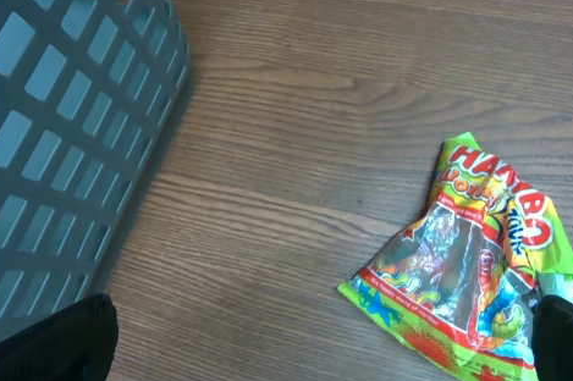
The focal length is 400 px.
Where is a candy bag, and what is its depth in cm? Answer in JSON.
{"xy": [444, 287], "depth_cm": 26.7}
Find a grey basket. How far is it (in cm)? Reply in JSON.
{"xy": [58, 51], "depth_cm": 19.6}
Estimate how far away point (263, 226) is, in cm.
32.8
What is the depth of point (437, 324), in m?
0.261
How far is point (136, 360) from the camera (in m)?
0.304
